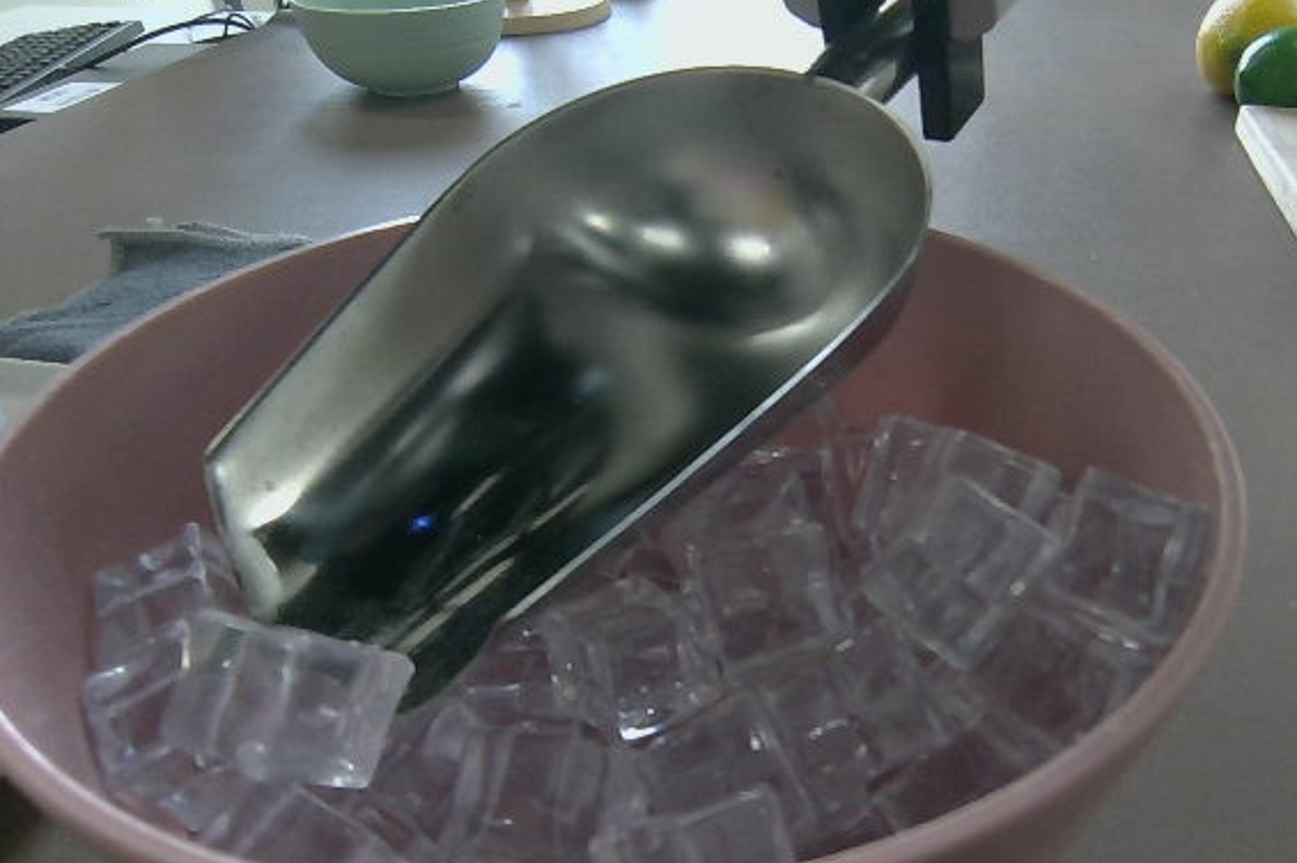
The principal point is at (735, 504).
**Question:** Find the ice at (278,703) in the camera frame (x right, y down, z forward) and report its coordinates in m.
**Answer:** -0.068, 0.029, 0.158

